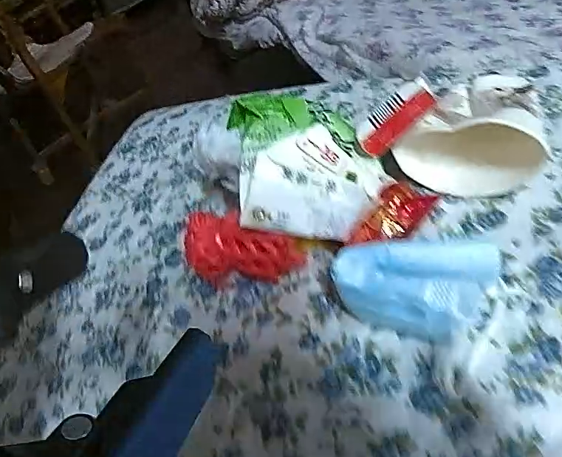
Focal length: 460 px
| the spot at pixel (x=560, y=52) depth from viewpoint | 56.2 cm |
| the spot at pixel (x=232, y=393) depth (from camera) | 21.9 cm |
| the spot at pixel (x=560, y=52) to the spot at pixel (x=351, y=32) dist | 40.0 cm |
